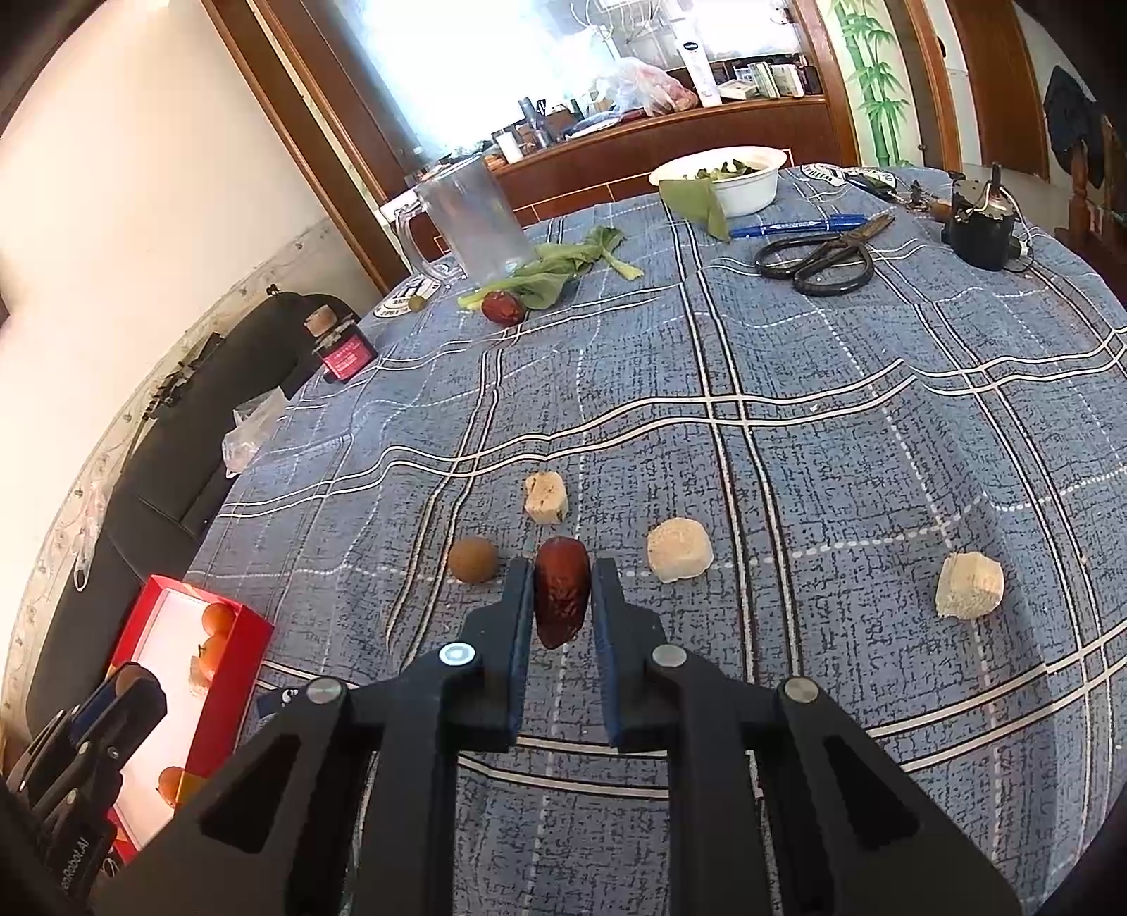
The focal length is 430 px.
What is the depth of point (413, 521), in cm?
22.9
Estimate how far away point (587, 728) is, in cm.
13.2
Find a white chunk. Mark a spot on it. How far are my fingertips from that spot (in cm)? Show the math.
Where the fingertips would meet: pixel (562, 584), depth ≈ 12.9 cm
White chunk: pixel (678, 548), depth ≈ 15.3 cm
Forward = object depth − fingertip depth = 15.3 − 12.9 = 2.4 cm
Right of the fingertips ≈ 4.3 cm
Down from the fingertips ≈ -0.6 cm
Distance = √(forward² + right² + down²) = √(2.4² + 4.3² + (-0.6)²) = 5.0 cm
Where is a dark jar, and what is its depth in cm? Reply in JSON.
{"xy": [342, 344], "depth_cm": 43.1}
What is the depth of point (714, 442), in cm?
18.5
